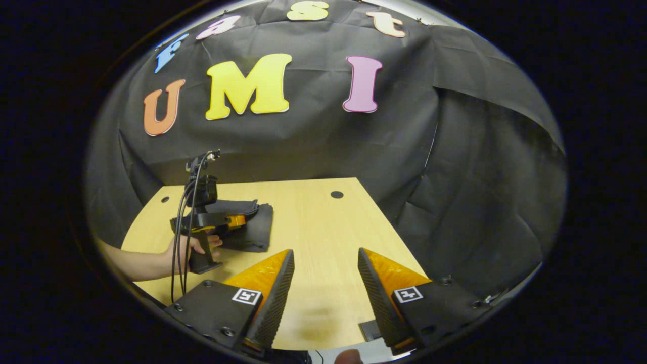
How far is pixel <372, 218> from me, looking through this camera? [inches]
21.3

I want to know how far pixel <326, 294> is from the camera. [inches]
11.8

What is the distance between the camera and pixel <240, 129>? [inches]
23.1

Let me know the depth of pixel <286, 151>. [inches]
26.6

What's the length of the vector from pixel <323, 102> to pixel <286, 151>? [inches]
11.2

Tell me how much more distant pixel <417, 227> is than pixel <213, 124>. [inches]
11.1

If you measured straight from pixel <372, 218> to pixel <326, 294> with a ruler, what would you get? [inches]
13.1

